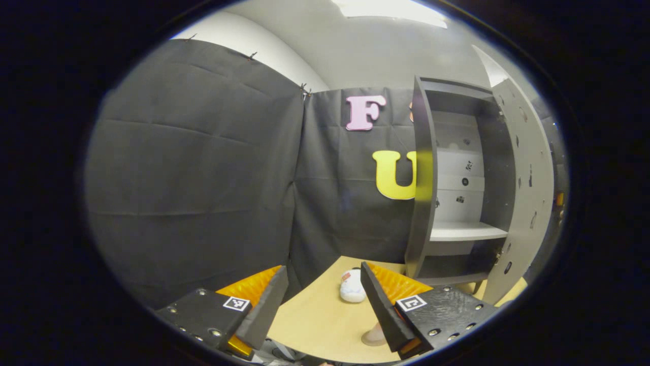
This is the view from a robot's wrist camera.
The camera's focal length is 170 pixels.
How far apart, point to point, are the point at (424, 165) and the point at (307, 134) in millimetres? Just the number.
998

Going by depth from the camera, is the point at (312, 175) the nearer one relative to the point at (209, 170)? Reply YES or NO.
NO.

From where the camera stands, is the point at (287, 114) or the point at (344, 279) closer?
point at (344, 279)

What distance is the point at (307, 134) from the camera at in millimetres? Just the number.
1295

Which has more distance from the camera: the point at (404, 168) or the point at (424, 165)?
point at (404, 168)

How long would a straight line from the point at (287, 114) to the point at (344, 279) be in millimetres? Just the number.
1321

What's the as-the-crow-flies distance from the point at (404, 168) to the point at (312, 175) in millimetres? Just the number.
679

